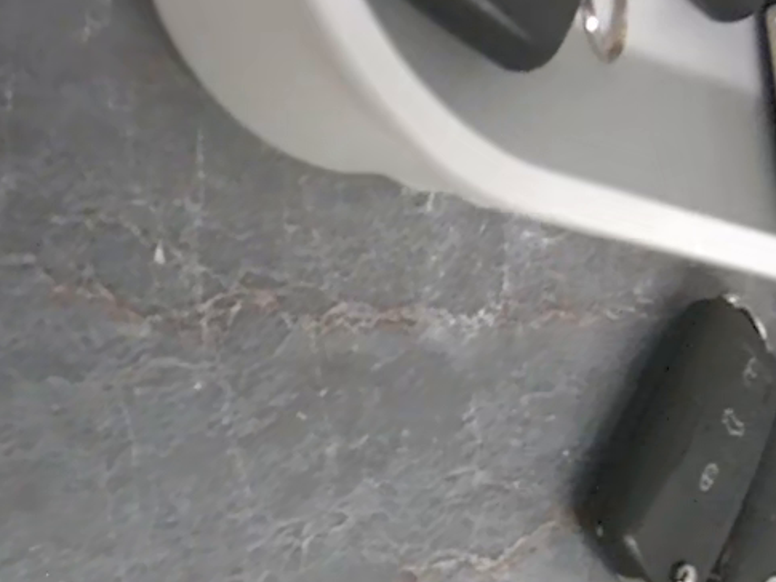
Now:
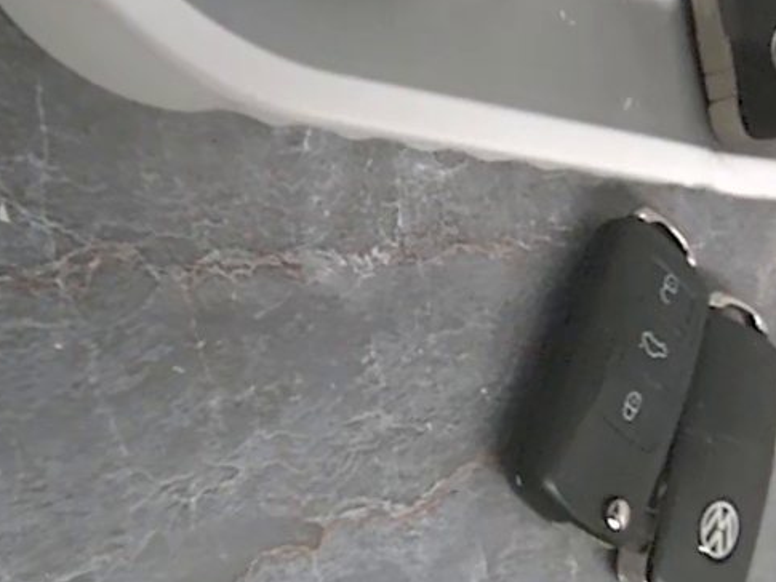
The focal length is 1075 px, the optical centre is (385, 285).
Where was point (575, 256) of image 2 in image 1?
[658, 329]
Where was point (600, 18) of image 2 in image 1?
[695, 107]
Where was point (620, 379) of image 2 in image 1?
[700, 452]
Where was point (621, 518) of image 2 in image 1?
out of view
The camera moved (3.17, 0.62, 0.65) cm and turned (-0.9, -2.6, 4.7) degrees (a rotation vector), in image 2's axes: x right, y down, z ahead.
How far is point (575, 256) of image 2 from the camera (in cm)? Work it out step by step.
In image 1: (658, 329)
Lens distortion: small
With the camera's turn undone = (658, 329) rotated by (0.9, 2.6, -4.7) degrees = (712, 288)
Parallax in x = 712 - 575 = 137 px
Pixels from centre = 712 - 385 = 327 px
Depth = (focal length * move right - pixels from centre * move ahead) / parallax = (1075 * 3.17 - 327 * 0.65) / 137 = (3407.75 - 212.55) / 137 = 3195.2 / 137 = 23.3 cm
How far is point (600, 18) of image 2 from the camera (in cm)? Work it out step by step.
In image 1: (695, 107)
Lens distortion: small, but non-square pixels can throw off triangulation
Depth by eye ≈ 24.2 cm
